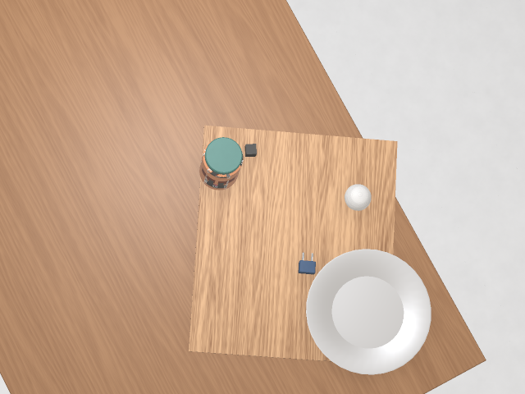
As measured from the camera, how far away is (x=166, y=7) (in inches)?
133.87

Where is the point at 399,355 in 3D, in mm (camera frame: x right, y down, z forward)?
(287, 330, 3264)

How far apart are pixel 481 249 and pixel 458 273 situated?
9.6 cm

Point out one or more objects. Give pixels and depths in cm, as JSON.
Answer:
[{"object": "jar", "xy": [221, 163], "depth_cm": 318.3}, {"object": "plug", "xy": [307, 265], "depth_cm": 328.1}]

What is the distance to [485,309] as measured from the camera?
4168mm

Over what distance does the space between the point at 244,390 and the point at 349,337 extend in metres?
0.245

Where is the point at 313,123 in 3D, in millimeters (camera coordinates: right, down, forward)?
(111, -159, 3375)

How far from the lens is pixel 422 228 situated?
13.782 feet

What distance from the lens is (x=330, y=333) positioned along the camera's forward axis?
10.706 ft

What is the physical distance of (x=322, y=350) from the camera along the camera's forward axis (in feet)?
10.653

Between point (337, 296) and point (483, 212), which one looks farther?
point (483, 212)

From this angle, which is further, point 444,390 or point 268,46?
point 444,390

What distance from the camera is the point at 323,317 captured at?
3269 mm

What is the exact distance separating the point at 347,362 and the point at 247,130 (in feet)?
1.767

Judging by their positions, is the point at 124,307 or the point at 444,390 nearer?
the point at 124,307

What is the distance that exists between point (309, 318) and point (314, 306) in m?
0.029

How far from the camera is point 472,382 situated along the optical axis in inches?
162.20

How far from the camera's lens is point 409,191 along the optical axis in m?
4.220
